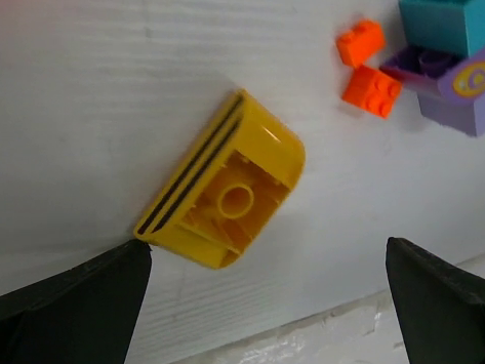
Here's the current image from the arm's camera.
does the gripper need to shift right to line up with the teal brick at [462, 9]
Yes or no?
yes

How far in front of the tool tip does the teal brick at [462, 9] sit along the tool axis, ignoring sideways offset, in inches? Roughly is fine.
2 in from the fingertips.

